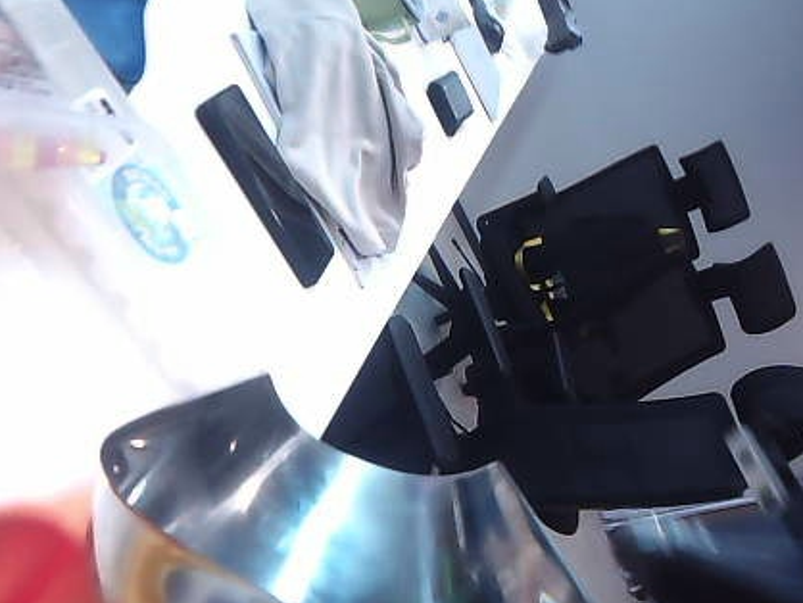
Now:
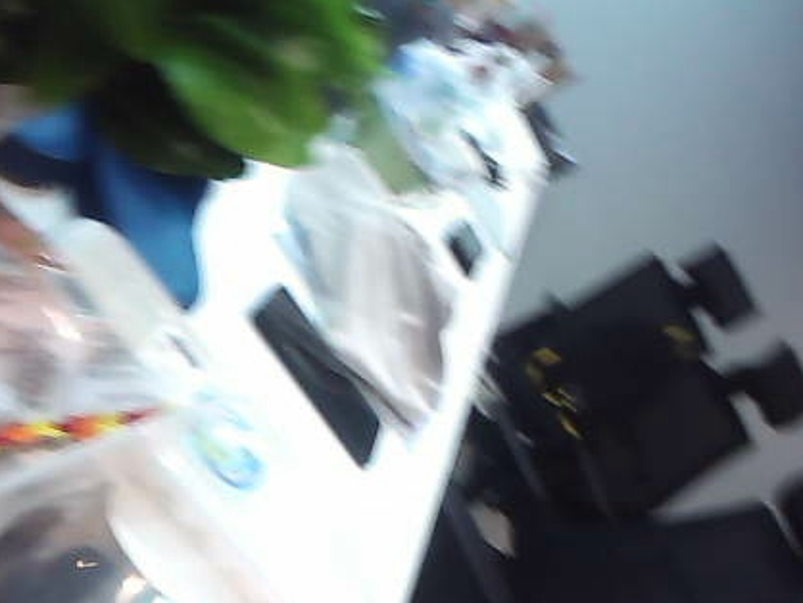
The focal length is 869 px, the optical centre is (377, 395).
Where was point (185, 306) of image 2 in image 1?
[123, 79]
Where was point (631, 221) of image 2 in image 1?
[634, 113]
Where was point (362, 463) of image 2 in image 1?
[306, 285]
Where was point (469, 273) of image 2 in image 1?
[453, 131]
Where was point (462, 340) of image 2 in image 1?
[431, 187]
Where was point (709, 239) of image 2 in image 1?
[713, 139]
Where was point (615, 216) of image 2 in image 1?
[619, 106]
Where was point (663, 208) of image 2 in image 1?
[669, 102]
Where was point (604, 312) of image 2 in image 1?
[595, 204]
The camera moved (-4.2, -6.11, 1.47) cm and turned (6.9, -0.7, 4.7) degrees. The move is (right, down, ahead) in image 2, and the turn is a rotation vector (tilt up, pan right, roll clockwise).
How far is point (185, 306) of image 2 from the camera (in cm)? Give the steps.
Match in image 1: (123, 79)
Lens distortion: small
Corrected for the turn = (123, 79) rotated by (-6.9, 0.7, -4.7) degrees = (123, 214)
Disparity in y = 214 - 306 = -92 px
Pixels from centre = 214 - 395 = -181 px
Depth = (focal length × move down - pixels from centre × move ahead) / disparity = (869 × (-6.11) - (-181) × 1.47) / (-92) = (-5309.59 - (-266.07)) / (-92) = -5043.52 / (-92) = 54.8 cm
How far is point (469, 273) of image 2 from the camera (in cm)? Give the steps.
Match in image 1: (453, 131)
Lens distortion: small
Corrected for the turn = (453, 131) rotated by (-6.9, 0.7, -4.7) degrees = (444, 236)
Disparity in y = 236 - 273 = -37 px
Pixels from centre = 236 - 395 = -159 px
Depth = (focal length × move down - pixels from centre × move ahead) / disparity = (869 × (-6.11) - (-159) × 1.47) / (-37) = (-5309.59 - (-233.73)) / (-37) = -5075.86 / (-37) = 137.2 cm
